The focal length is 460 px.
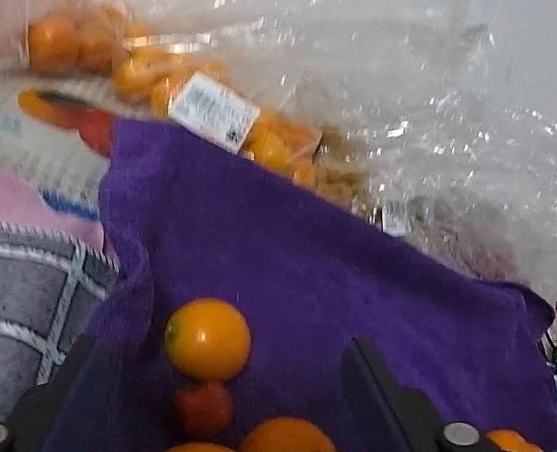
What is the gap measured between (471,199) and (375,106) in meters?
0.105

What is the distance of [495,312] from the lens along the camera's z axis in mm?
349

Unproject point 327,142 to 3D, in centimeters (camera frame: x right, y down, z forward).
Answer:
(3.8, -6.4, 34.8)

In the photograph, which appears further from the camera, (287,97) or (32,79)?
(287,97)

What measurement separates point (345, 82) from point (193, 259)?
7.56 inches

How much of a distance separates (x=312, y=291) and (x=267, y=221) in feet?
0.163

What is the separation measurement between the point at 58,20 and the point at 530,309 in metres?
0.456

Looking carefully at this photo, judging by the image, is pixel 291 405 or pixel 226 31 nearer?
pixel 291 405

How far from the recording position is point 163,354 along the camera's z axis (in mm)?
179

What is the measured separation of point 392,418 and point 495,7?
415 millimetres

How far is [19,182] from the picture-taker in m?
0.198

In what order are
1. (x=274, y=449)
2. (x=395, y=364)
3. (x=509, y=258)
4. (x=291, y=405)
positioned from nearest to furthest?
(x=274, y=449), (x=291, y=405), (x=395, y=364), (x=509, y=258)

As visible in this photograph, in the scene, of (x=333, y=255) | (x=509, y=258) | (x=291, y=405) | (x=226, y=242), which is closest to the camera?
(x=291, y=405)

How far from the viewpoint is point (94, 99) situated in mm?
288

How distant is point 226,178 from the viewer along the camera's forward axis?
0.252 metres

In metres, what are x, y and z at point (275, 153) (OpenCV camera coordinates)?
(-0.002, -0.049, 0.308)

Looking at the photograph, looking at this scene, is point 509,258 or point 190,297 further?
point 509,258

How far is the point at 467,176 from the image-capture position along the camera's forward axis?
34.3cm

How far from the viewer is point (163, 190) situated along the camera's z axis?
0.686 ft

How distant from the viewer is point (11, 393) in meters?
0.129

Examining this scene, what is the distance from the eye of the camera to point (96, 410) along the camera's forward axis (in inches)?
3.55

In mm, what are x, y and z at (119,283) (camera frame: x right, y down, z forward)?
(-54, 20, 149)

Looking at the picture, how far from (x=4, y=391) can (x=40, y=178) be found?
11.8 centimetres
